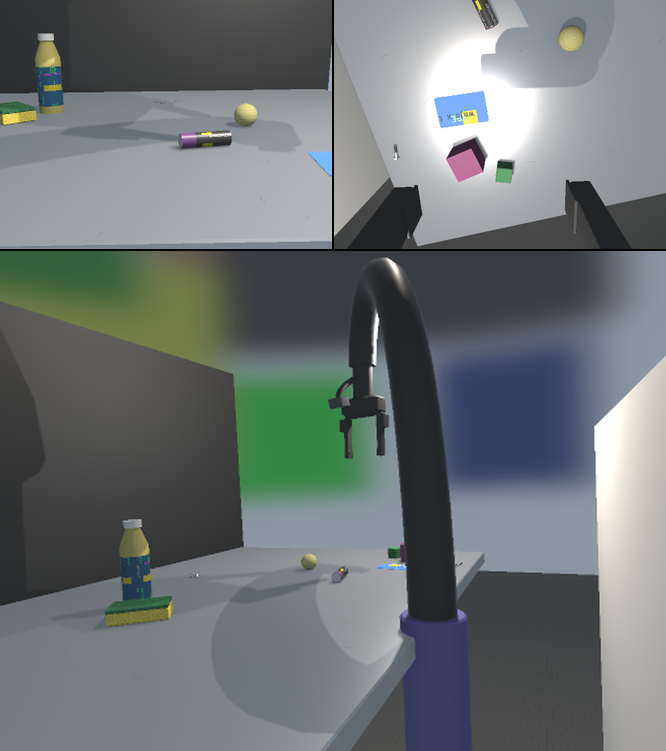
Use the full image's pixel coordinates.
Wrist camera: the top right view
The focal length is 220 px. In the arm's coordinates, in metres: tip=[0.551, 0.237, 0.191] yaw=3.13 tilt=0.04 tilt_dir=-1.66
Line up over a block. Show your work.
Block: pixel (503, 172)
Going straight down, the gripper lands at: (500, 100)
Error right in the picture ~ 0.000 m
Error up in the picture ~ -0.120 m
Picture right, in the arm's axes = (cos(yaw), sin(yaw)) = (cos(3.13), sin(3.13)) = (-1.000, 0.012)
Picture up, in the arm's axes = (-sin(yaw), cos(yaw)) = (-0.012, -1.000)
Move = error right * picture right + error up * picture up = 0.000 * (-1.000, 0.012) + (-0.120) * (-0.012, -1.000) = (0.001, 0.120) m
Goal = tip + move = (0.551, 0.237) + (0.001, 0.120) = (0.552, 0.357) m
Length of the move = sqrt(0.001**2 + 0.120**2) = 0.120 m
Already lined up (within 0.02 m)? 0.120 >= 0.02, so no
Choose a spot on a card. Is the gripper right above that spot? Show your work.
Card: pixel (461, 109)
Going straight down, the gripper lands at: (500, 100)
Error right in the picture ~ -0.068 m
Error up in the picture ~ -0.014 m
Picture right, in the arm's axes = (cos(yaw), sin(yaw)) = (cos(3.13), sin(3.13)) = (-1.000, 0.012)
Picture up, in the arm's axes = (-sin(yaw), cos(yaw)) = (-0.012, -1.000)
Move = error right * picture right + error up * picture up = -0.068 * (-1.000, 0.012) + (-0.014) * (-0.012, -1.000) = (0.068, 0.013) m
Goal = tip + move = (0.551, 0.237) + (0.068, 0.013) = (0.619, 0.250) m
Length of the move = sqrt(0.068**2 + 0.013**2) = 0.069 m
Lined up (within 0.02 m)? 0.069 >= 0.02, so no
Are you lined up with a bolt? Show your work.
Bolt: pixel (396, 156)
Going straight down, the gripper lands at: (500, 100)
Error right in the picture ~ -0.189 m
Error up in the picture ~ -0.092 m
Picture right, in the arm's axes = (cos(yaw), sin(yaw)) = (cos(3.13), sin(3.13)) = (-1.000, 0.012)
Picture up, in the arm's axes = (-sin(yaw), cos(yaw)) = (-0.012, -1.000)
Move = error right * picture right + error up * picture up = -0.189 * (-1.000, 0.012) + (-0.092) * (-0.012, -1.000) = (0.190, 0.090) m
Goal = tip + move = (0.551, 0.237) + (0.190, 0.090) = (0.741, 0.327) m
Length of the move = sqrt(0.190**2 + 0.090**2) = 0.210 m
Lined up (within 0.02 m)? 0.210 >= 0.02, so no
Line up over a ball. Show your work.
Ball: pixel (571, 38)
Going straight down, the gripper lands at: (500, 100)
Error right in the picture ~ 0.106 m
Error up in the picture ~ 0.093 m
Picture right, in the arm's axes = (cos(yaw), sin(yaw)) = (cos(3.13), sin(3.13)) = (-1.000, 0.012)
Picture up, in the arm's axes = (-sin(yaw), cos(yaw)) = (-0.012, -1.000)
Move = error right * picture right + error up * picture up = 0.106 * (-1.000, 0.012) + 0.093 * (-0.012, -1.000) = (-0.107, -0.092) m
Goal = tip + move = (0.551, 0.237) + (-0.107, -0.092) = (0.444, 0.145) m
Length of the move = sqrt((-0.107)**2 + (-0.092)**2) = 0.141 m
Already lined up (within 0.02 m)? 0.141 >= 0.02, so no
